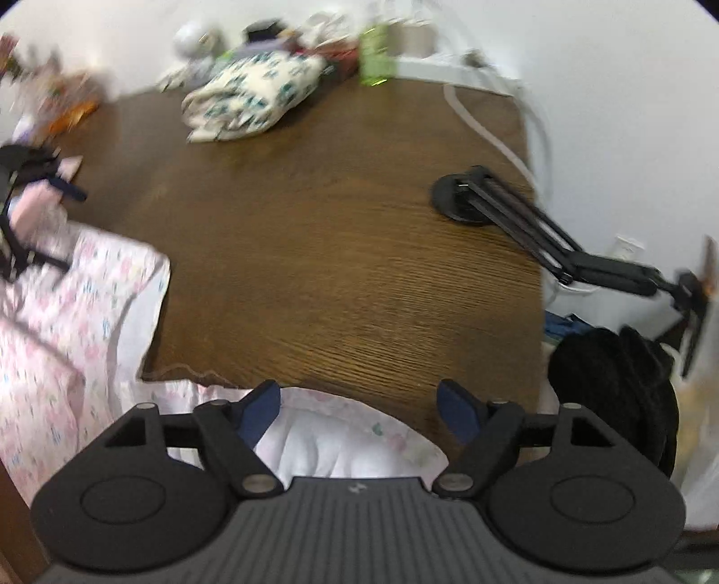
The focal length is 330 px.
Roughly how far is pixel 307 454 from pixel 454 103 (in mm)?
401

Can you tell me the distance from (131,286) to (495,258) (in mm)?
275

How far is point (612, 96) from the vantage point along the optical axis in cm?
32.1

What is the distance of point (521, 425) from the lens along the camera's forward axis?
3.04 inches

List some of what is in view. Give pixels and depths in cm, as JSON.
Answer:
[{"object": "black stand", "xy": [463, 197], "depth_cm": 23.4}]

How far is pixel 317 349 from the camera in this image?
0.625ft

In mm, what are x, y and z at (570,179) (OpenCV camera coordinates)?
(369, -222, 477)

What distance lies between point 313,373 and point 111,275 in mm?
201

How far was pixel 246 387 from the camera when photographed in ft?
0.590

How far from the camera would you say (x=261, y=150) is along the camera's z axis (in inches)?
12.07

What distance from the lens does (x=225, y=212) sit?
25.9 centimetres

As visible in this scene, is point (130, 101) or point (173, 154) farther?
point (130, 101)

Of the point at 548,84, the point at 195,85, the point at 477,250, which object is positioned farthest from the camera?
the point at 195,85

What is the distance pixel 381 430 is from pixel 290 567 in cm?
12.5

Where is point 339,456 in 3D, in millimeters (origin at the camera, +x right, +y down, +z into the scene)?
(-11, 74, 153)

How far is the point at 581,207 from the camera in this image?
1.689 feet

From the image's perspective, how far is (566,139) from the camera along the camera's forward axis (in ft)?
1.370

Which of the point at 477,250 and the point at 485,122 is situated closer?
the point at 477,250
